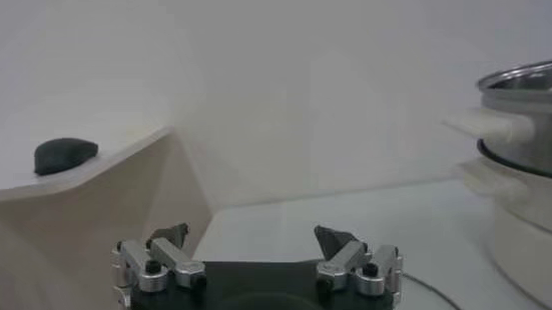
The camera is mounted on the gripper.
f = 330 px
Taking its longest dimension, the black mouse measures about 89 mm.
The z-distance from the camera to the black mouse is 437 mm.
